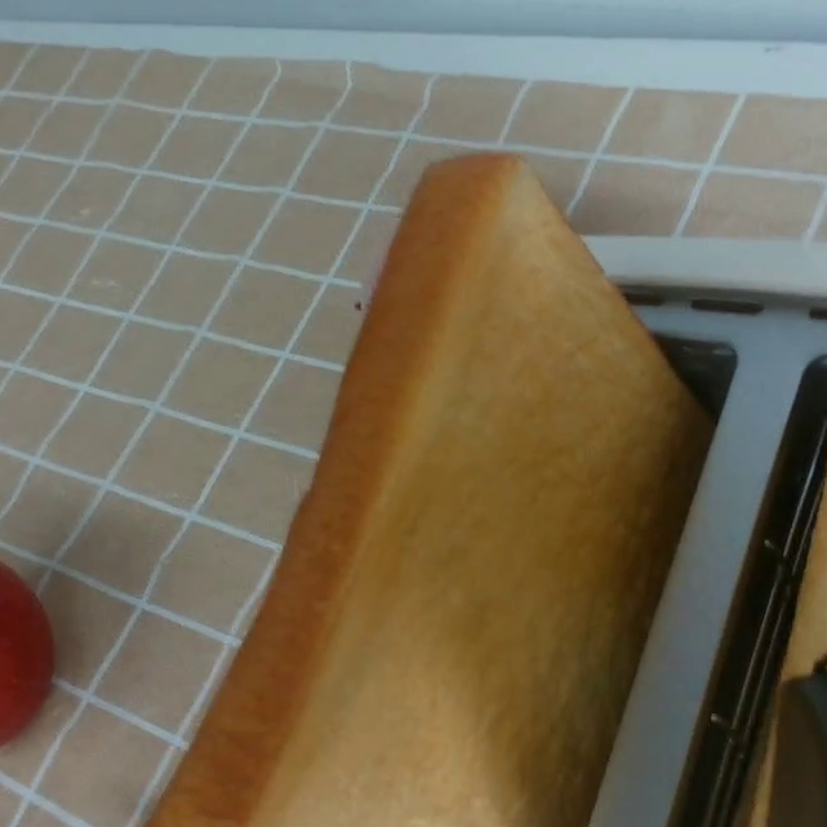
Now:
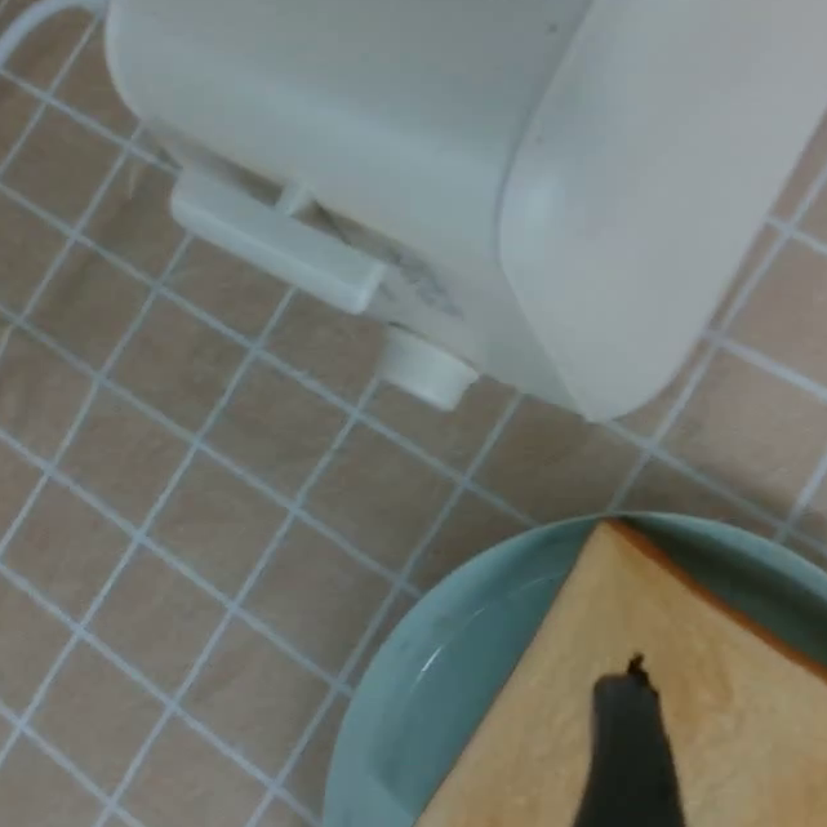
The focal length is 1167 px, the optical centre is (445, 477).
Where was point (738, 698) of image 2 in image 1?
out of view
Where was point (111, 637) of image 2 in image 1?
out of view
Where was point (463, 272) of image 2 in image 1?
out of view
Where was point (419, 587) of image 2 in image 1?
out of view
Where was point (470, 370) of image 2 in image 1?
out of view
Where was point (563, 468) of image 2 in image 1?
out of view
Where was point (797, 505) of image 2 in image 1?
out of view
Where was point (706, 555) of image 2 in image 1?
out of view
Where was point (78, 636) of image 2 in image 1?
out of view
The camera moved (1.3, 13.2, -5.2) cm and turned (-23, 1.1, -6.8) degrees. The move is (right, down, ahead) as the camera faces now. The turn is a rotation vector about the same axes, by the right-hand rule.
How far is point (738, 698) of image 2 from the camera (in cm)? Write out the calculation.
Same point in image 1: out of view, so can't triangulate
Estimated depth ~ 31.3 cm
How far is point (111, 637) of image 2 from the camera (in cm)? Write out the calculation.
Same point in image 1: out of view, so can't triangulate
Estimated depth ~ 42.0 cm
